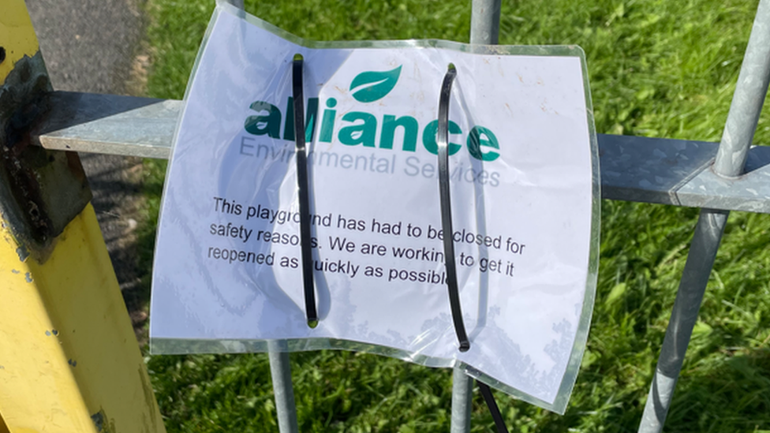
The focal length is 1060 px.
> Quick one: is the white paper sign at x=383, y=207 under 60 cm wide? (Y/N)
Y.
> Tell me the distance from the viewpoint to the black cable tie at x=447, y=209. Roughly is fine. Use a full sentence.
The range from the camera to the black cable tie at x=447, y=209 is 67 cm.
